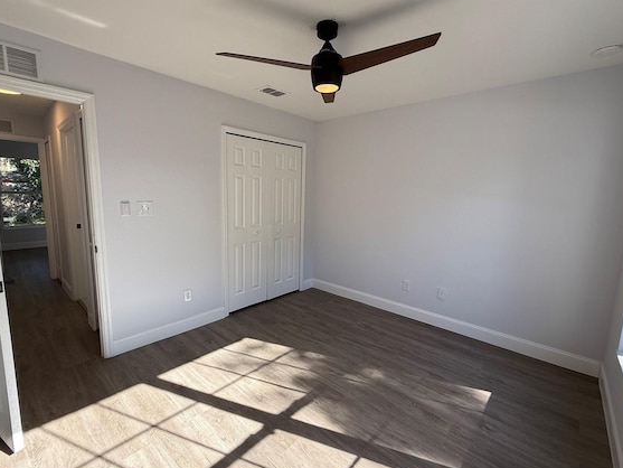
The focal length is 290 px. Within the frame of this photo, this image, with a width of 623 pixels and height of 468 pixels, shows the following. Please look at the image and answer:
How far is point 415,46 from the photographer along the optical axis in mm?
1481

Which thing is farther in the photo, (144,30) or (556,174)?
(556,174)

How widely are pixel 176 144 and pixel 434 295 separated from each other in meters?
3.20

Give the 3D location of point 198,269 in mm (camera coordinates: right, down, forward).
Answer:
(-1231, 383, 3174)

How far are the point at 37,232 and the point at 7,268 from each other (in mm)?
2263

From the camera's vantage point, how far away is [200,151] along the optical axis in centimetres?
302

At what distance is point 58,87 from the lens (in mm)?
2141

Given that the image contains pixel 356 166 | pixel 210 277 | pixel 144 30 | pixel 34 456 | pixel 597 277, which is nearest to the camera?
pixel 34 456

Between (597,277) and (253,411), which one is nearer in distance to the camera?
(253,411)

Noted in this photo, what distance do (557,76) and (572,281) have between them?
1762mm

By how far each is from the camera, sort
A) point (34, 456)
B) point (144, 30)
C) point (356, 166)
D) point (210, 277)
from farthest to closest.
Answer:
point (356, 166) → point (210, 277) → point (144, 30) → point (34, 456)

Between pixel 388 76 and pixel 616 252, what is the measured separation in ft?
7.74

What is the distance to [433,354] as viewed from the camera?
281 centimetres

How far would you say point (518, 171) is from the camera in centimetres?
273

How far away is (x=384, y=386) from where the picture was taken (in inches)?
91.7

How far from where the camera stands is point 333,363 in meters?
2.63

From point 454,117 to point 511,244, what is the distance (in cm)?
141

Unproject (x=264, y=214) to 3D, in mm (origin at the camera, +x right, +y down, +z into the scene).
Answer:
(-618, -256, 3820)

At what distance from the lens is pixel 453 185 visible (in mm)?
3133

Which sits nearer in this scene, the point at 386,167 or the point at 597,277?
the point at 597,277

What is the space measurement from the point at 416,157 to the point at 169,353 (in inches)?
129

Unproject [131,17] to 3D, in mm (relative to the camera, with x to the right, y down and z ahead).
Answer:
(-1118, -1342, 1804)

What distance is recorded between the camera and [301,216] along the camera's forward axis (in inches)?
170
